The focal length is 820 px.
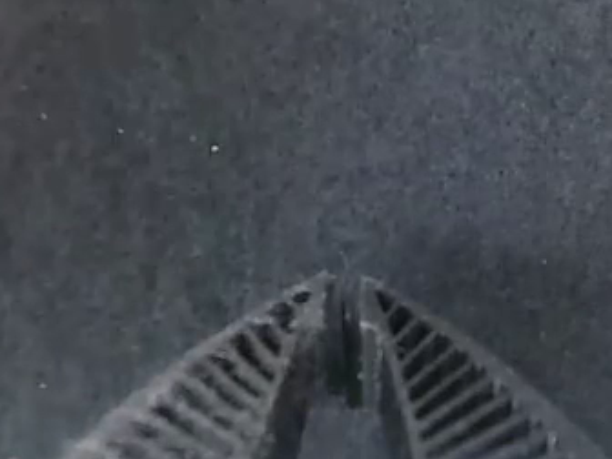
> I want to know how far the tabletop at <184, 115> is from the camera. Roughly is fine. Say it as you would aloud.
One hundred fifty millimetres
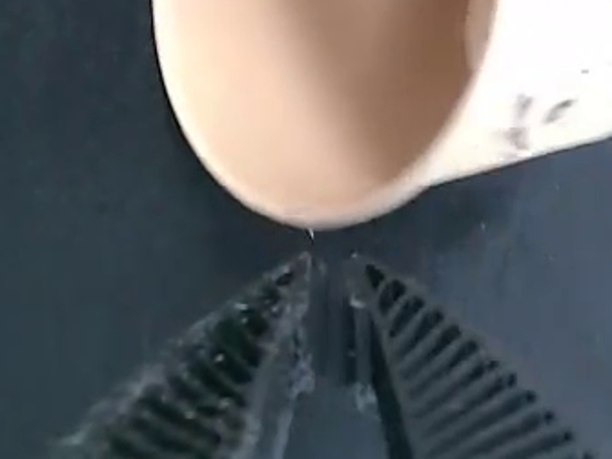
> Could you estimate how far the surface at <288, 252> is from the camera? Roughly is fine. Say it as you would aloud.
One hundred seventy-seven millimetres
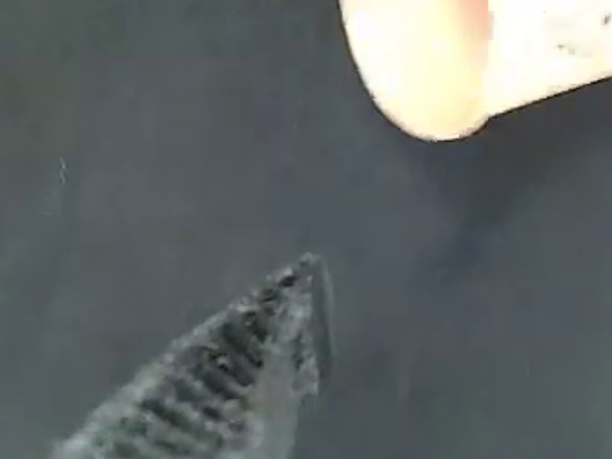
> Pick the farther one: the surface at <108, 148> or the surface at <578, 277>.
The surface at <578, 277>
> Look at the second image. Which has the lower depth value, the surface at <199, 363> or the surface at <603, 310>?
The surface at <199, 363>
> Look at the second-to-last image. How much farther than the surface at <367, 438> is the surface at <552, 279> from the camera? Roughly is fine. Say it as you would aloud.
Forty millimetres
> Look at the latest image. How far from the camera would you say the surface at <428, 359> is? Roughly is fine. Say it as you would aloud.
Two hundred sixty-two millimetres
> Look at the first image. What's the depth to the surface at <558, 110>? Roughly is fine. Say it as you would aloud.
One hundred thirty-eight millimetres
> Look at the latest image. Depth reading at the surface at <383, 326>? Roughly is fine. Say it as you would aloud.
Two hundred fifty-seven millimetres
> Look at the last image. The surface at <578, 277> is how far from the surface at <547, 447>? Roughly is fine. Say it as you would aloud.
Fifty-nine millimetres
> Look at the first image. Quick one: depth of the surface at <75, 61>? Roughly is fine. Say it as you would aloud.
One hundred fifty-three millimetres
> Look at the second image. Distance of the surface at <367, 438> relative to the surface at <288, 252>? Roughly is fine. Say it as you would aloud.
Fifty millimetres
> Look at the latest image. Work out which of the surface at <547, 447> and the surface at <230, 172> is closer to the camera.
The surface at <230, 172>
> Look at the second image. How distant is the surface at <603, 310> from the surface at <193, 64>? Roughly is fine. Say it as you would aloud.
One hundred sixty-two millimetres
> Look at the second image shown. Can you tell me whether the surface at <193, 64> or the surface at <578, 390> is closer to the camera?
The surface at <193, 64>
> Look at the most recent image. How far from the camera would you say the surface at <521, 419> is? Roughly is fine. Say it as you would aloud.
Two hundred seventy-five millimetres
